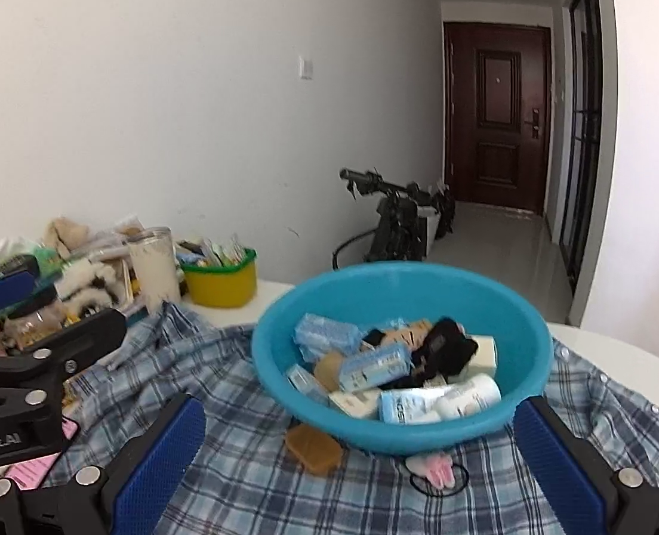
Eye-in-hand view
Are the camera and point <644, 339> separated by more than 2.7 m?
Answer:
No
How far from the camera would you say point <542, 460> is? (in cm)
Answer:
8 cm
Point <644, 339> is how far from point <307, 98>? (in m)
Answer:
1.93 m
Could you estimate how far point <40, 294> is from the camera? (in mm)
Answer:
388 mm
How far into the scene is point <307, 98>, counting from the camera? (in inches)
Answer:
56 in
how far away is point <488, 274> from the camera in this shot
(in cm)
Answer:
243 cm
